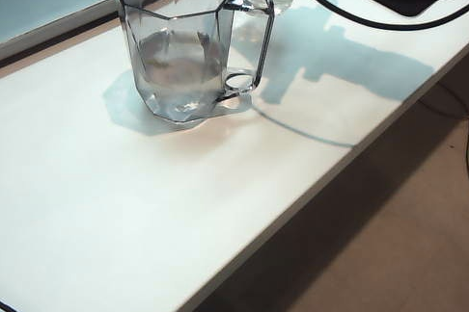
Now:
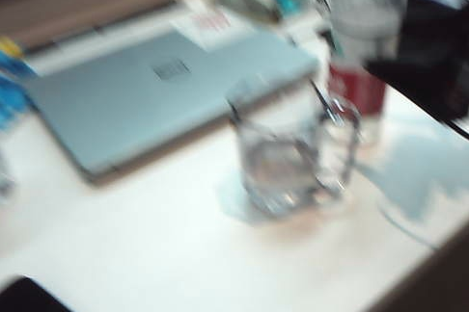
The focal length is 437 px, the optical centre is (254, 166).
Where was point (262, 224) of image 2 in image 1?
[162, 135]
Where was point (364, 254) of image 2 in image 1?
[276, 163]
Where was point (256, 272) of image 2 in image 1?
[156, 188]
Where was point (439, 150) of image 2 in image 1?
[355, 51]
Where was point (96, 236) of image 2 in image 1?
out of view
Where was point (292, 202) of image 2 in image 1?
[197, 108]
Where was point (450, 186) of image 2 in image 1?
[364, 89]
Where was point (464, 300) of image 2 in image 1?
[366, 205]
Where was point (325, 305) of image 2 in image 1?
[234, 220]
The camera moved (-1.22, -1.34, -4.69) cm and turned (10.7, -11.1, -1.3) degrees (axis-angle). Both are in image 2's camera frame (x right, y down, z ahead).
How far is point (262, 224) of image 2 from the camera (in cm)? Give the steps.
Same point in image 1: (162, 135)
Lens distortion: small
Corrected for the turn = (162, 135) rotated by (-10.7, 11.1, 1.3) degrees = (248, 216)
Disparity in x = 248 − 262 = -14 px
Pixels from centre = 248 − 254 = -6 px
Depth = (focal length × move right − pixels from centre × move ahead) / disparity = (437 × (-1.22) − (-6) × (-4.69)) / (-14) = (-533.14 − 28.14) / (-14) = -561.28 / (-14) = 40.1 cm
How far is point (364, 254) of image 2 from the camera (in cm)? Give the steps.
Same point in image 1: (276, 163)
Lens distortion: small
Corrected for the turn = (276, 163) rotated by (-10.7, 11.1, 1.3) degrees = (363, 248)
Disparity in y = 248 − 254 = -6 px, too small to triangulate
Estimated depth ≈ 37.3 cm
